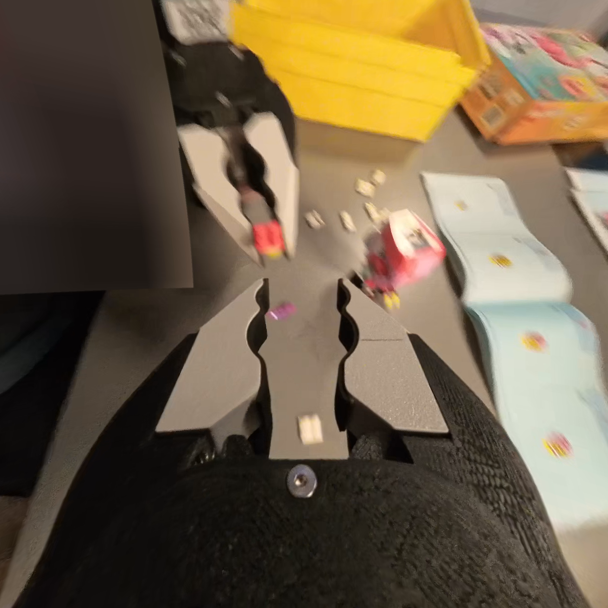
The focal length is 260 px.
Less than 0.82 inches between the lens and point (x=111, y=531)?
No.
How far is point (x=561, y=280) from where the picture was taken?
Estimated at 11 inches.
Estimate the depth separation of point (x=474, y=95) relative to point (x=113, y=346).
by 7 inches
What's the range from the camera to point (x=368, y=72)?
Approximately 11 inches.
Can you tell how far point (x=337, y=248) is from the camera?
11 inches.
